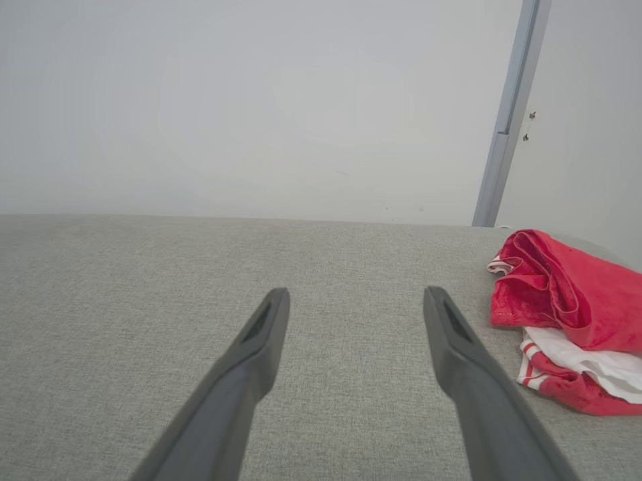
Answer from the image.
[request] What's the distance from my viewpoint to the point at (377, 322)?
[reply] I'd estimate 27.0 centimetres.
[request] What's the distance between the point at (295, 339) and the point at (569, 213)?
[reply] ~69.1 centimetres
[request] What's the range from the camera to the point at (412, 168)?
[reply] 60.2 centimetres or so.
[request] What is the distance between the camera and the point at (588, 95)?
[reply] 55.4 centimetres, roughly.
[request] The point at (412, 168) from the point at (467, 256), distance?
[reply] 28.6 centimetres
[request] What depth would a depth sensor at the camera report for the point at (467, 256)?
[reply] 36.0 centimetres from the camera.
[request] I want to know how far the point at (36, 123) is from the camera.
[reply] Its depth is about 61.1 centimetres.
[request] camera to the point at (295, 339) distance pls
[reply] The camera is 25.8 centimetres from the point at (295, 339).
